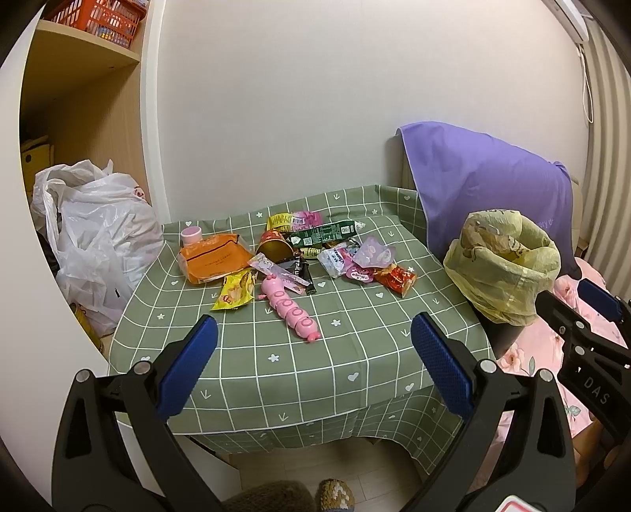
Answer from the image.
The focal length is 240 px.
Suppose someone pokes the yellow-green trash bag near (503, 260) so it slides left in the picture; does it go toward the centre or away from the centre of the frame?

toward the centre

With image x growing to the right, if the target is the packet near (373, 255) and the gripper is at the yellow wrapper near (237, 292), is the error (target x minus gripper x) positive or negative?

positive

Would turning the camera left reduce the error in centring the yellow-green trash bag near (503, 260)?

no

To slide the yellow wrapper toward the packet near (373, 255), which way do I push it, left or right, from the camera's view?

right

